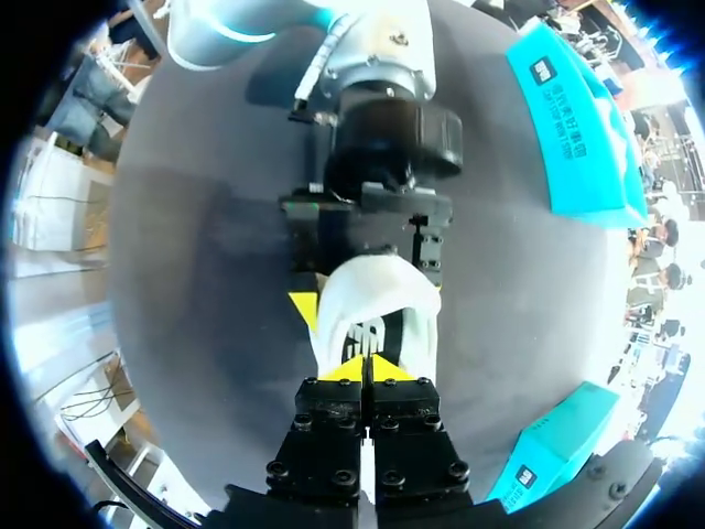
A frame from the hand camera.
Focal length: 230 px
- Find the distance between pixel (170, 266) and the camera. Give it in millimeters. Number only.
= 177
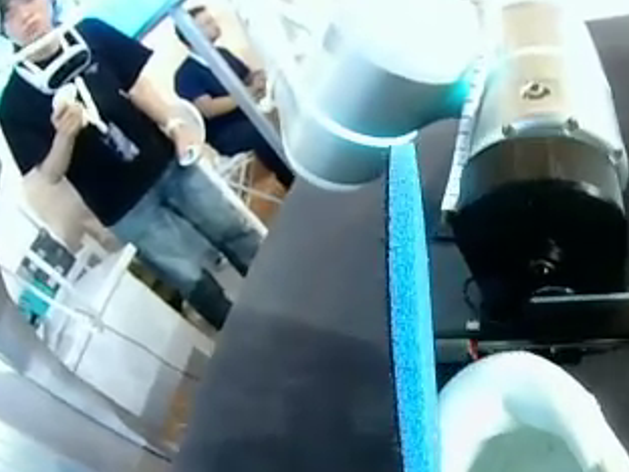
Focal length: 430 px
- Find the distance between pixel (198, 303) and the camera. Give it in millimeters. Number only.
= 1414
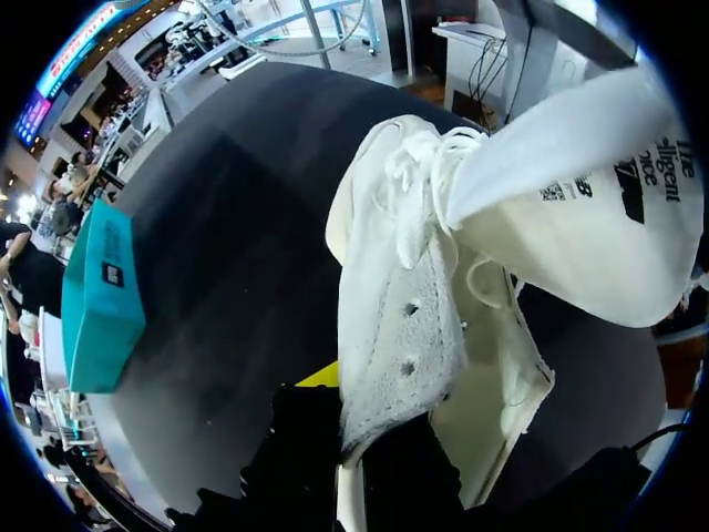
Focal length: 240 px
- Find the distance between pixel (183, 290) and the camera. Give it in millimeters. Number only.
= 297
